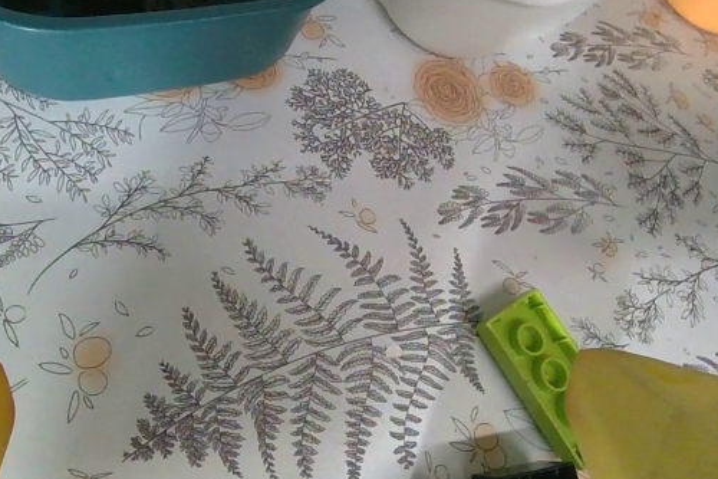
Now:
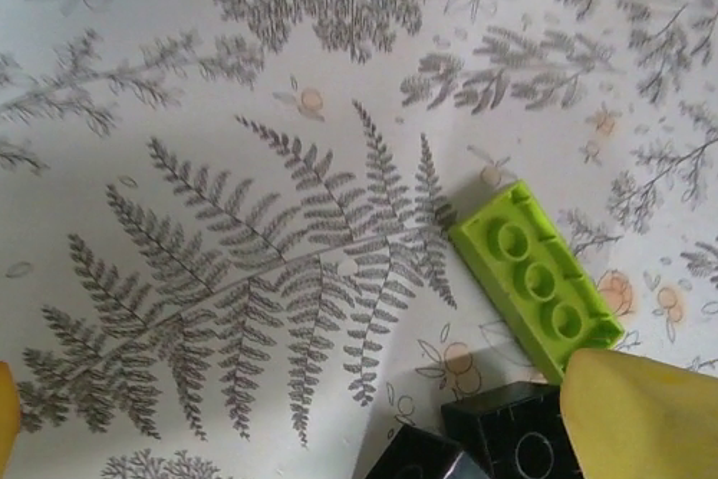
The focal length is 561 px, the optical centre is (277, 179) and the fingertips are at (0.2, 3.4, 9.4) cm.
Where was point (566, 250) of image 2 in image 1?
[576, 350]
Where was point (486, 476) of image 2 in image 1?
out of view
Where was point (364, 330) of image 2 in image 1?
[406, 404]
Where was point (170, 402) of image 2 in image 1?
[251, 447]
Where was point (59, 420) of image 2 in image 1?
[167, 453]
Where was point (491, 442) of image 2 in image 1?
out of view
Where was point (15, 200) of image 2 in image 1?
[145, 278]
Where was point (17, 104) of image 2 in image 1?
[151, 207]
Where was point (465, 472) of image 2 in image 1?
out of view
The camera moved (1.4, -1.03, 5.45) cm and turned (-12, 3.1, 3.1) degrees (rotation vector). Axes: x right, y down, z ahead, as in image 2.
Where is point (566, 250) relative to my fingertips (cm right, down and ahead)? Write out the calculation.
In image 1: (576, 350)
Lens distortion: small
Corrected for the turn = (576, 350) rotated by (12, -3.1, -3.1) degrees = (533, 210)
Parallax in y = 210 - 250 = -40 px
Pixels from centre = 210 - 179 = 31 px
Depth = (focal length * move down - pixels from centre * move ahead) / parallax = (561 * (-1.03) - 31 * 5.45) / (-40) = (-577.83 - 168.95) / (-40) = -746.78 / (-40) = 18.7 cm
Right of the camera = (x - centre x) * depth / focal length = (566 - 277) * 18.7 / 561 = 9.6 cm
Down from the camera = (y - centre y) * depth / focal length = (250 - 179) * 18.7 / 561 = 2.4 cm
From the fingertips = (right, down, depth) - fingertips = (9.6, 2.4, 18.7) - (0.2, 3.4, 9.4) = (9.4, -1.0, 9.3) cm
Between the fingers? no
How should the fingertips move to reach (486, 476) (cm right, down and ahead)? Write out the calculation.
In image 1: out of view, so can't triangulate
Depth ≈ 14.9 cm
Right of the camera = (x - centre x) * depth / focal length = (486 - 277) * 14.9 / 561 = 5.6 cm
Down from the camera = (y - centre y) * depth / focal length = (476 - 179) * 14.9 / 561 = 7.9 cm
From the fingertips = (right, down, depth) - fingertips = (5.6, 7.9, 14.9) - (0.2, 3.4, 9.4) = (5.4, 4.5, 5.5) cm
Between the fingers? no
